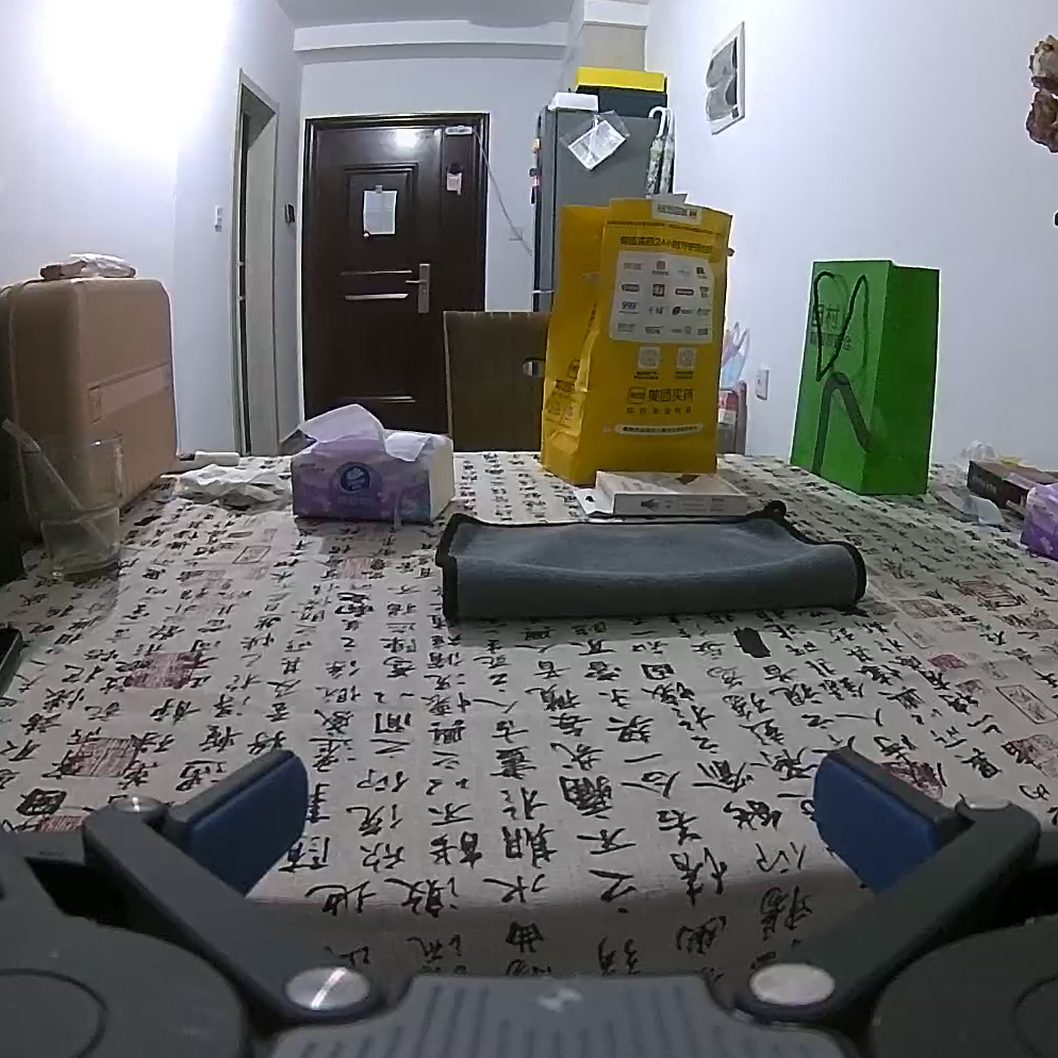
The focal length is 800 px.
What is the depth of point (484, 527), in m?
0.654
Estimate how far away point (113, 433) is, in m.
0.652
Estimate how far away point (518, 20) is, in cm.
400.7
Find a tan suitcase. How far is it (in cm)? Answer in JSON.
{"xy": [85, 349], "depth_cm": 57.7}
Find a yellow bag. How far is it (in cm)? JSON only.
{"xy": [641, 277], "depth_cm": 77.0}
